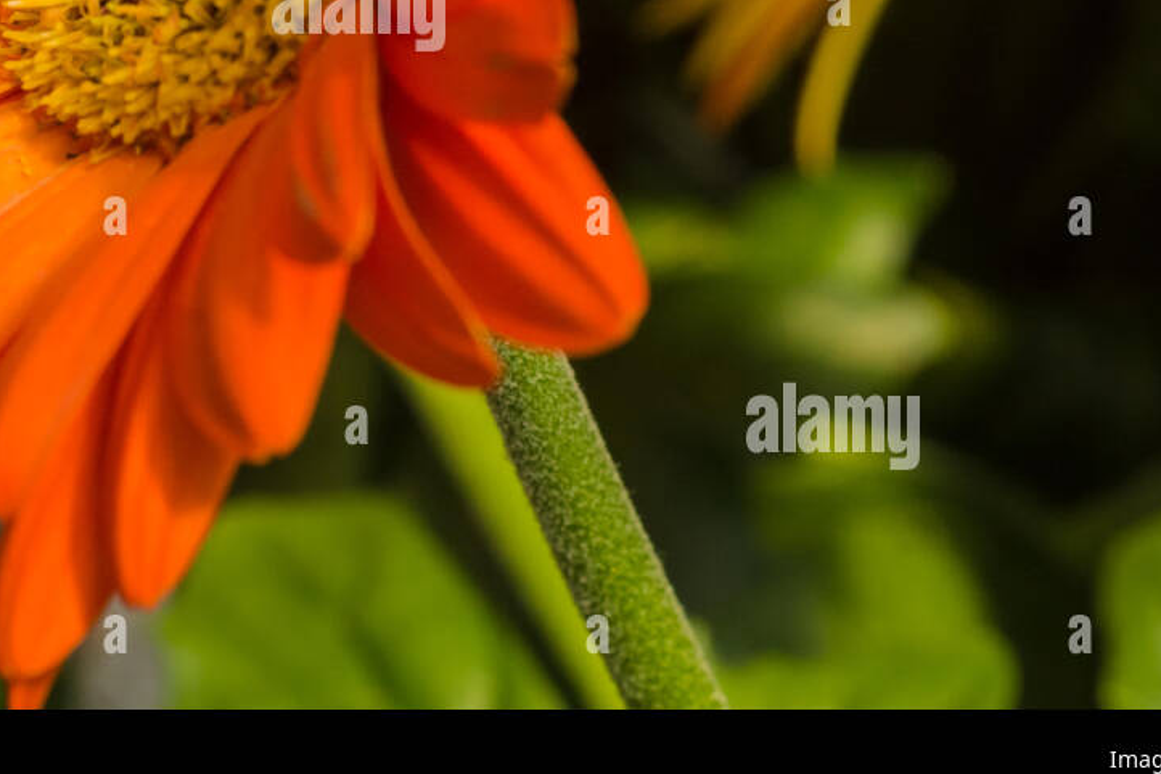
shallower of the green leaf @ <338, 615> and the spot at <147, 0> = the spot at <147, 0>
the fuzzy stem @ <597, 535> z-depth = 13.8 cm
camera proximity the spot at <1036, 81> vs the spot at <82, 515> = the spot at <82, 515>
distance between the spot at <1036, 81> and the fuzzy stem @ <597, 535> = 12.7 cm
viewer distance to the spot at <727, 518> = 21.5 cm
3D distance between the green leaf @ <338, 615> and the spot at <147, 0> = 6.0 cm
